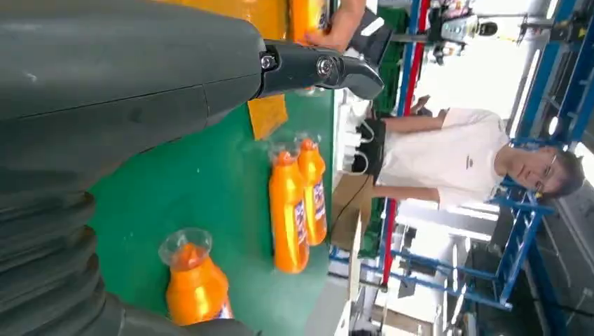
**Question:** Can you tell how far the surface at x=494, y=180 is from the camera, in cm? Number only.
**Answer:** 129.5

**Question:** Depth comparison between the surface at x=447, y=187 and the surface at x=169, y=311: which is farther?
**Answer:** surface at x=447, y=187

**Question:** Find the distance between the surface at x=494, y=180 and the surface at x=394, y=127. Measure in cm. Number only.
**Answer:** 48.8

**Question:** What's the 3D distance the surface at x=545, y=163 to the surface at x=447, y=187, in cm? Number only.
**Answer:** 37.3

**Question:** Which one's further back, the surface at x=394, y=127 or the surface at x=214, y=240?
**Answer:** surface at x=394, y=127

